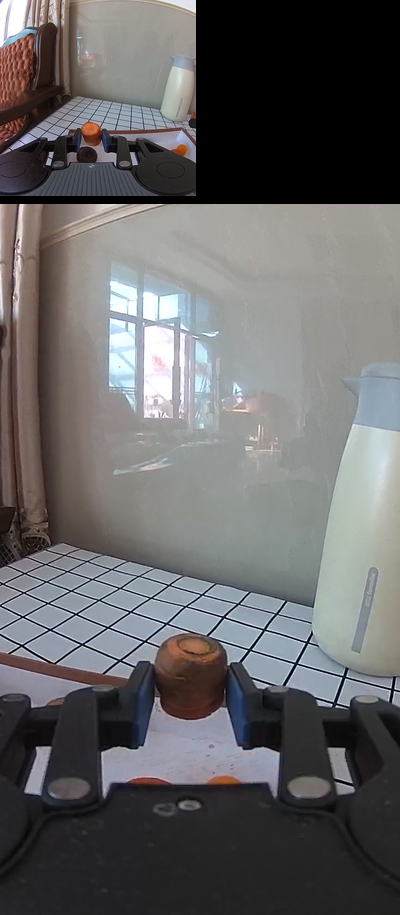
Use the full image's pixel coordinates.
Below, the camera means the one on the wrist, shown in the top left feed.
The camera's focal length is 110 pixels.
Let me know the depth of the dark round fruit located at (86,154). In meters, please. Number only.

0.202

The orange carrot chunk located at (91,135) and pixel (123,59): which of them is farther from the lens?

pixel (123,59)

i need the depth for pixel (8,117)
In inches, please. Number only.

10.3

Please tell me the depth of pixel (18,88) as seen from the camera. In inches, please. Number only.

17.4

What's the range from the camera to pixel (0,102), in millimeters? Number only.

496

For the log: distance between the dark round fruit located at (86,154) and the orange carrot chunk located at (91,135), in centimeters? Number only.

10.0

